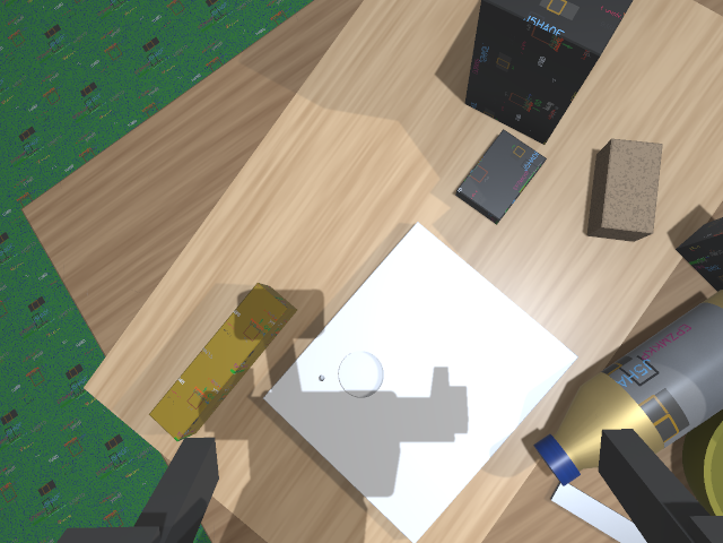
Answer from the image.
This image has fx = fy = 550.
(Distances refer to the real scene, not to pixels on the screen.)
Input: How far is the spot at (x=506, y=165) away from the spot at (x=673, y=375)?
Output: 0.171 m.
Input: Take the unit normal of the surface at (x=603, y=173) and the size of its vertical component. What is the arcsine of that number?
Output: 2 degrees.
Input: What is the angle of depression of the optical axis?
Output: 81 degrees.
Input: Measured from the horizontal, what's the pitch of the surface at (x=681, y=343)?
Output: 47 degrees.
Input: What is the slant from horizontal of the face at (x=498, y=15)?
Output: 90 degrees.
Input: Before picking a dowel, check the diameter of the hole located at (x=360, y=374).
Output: 0.033 m.
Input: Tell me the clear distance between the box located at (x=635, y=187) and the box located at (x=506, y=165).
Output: 0.037 m.
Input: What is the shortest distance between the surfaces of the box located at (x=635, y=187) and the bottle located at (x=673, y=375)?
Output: 0.054 m.
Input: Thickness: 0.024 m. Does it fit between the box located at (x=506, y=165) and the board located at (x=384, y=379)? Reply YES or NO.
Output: YES.
